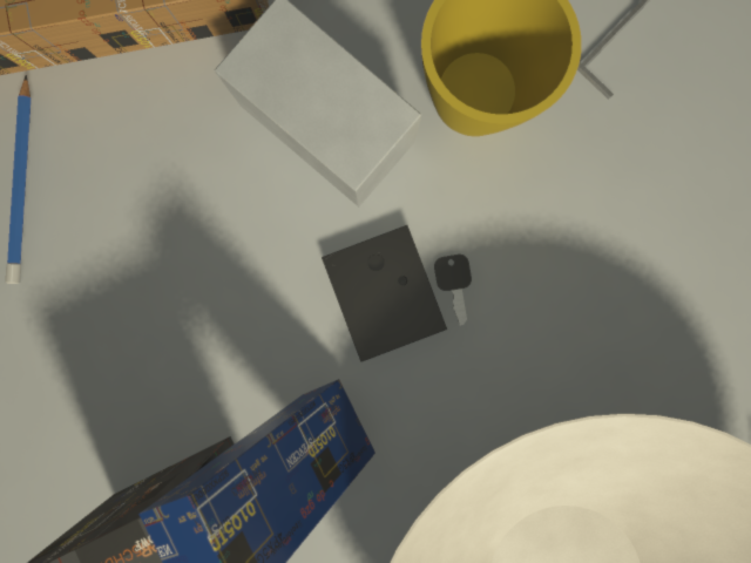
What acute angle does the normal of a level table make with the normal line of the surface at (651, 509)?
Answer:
43°
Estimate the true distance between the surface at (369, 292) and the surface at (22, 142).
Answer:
235 millimeters
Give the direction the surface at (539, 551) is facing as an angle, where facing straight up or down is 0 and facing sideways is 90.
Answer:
0°
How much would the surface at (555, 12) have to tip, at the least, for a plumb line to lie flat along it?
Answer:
7°
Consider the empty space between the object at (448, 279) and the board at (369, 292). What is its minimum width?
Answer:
5 millimeters
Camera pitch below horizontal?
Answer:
89°
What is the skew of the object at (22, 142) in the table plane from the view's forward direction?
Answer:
2°
